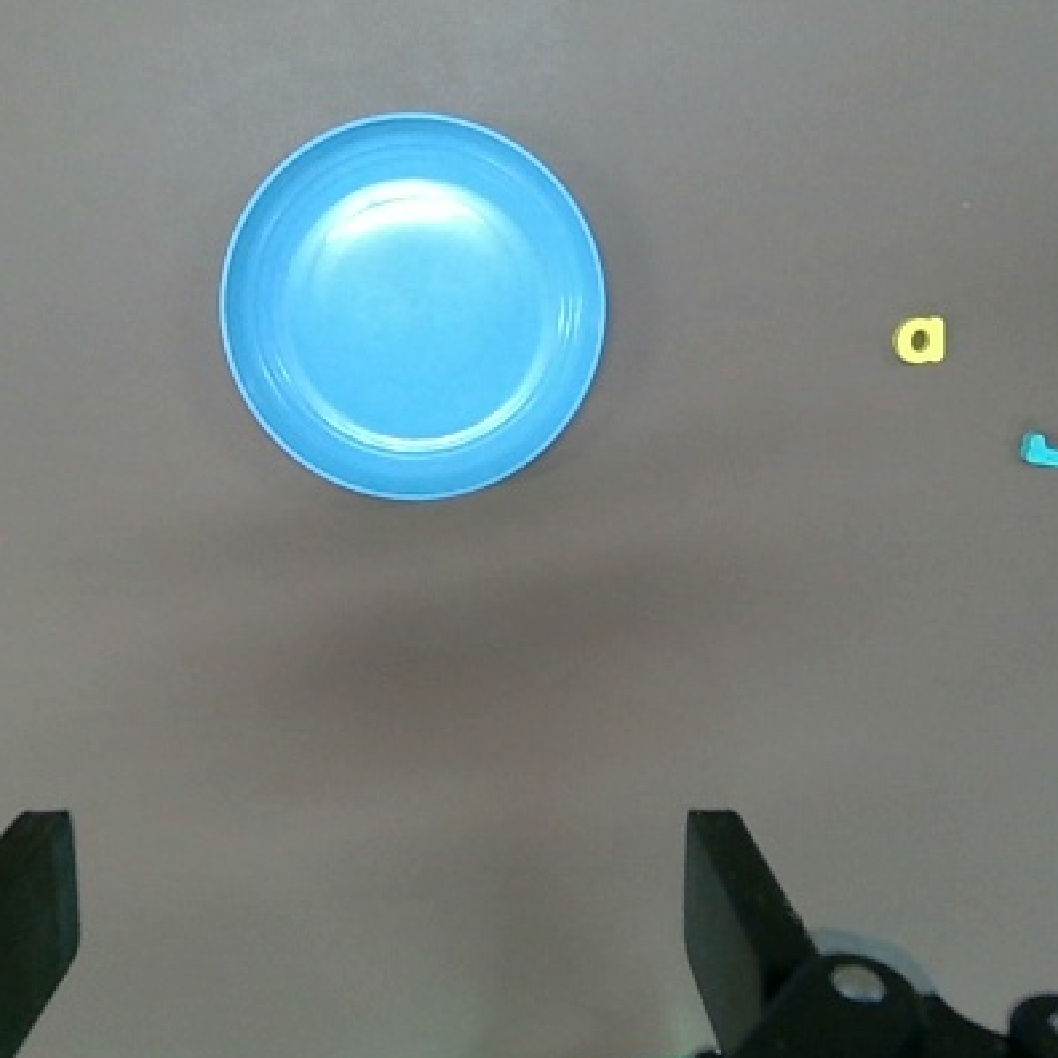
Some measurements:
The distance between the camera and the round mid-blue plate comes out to 0.55 m.
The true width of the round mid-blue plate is 0.20 m.
